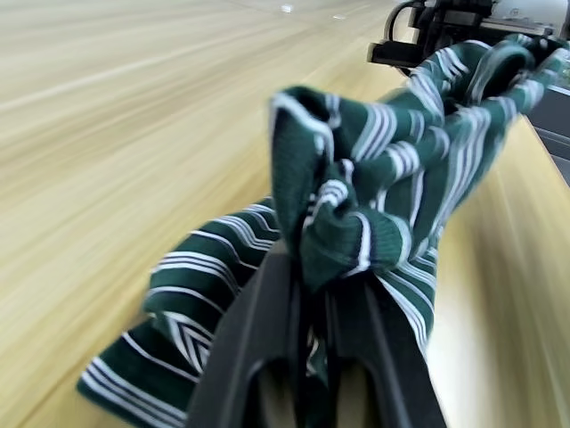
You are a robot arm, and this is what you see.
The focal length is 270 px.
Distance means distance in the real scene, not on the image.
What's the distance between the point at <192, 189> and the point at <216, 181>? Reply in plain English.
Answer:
The estimated distance from the point at <216, 181> to the point at <192, 189> is 2.2 centimeters.
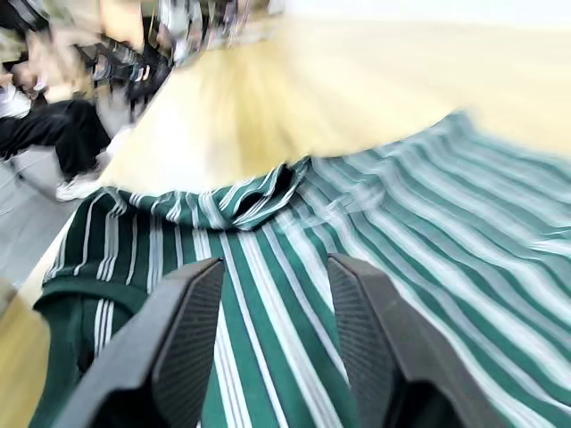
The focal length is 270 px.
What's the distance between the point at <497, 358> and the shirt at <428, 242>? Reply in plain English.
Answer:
The estimated distance from the shirt at <428, 242> to the point at <497, 358> is 7.8 centimeters.
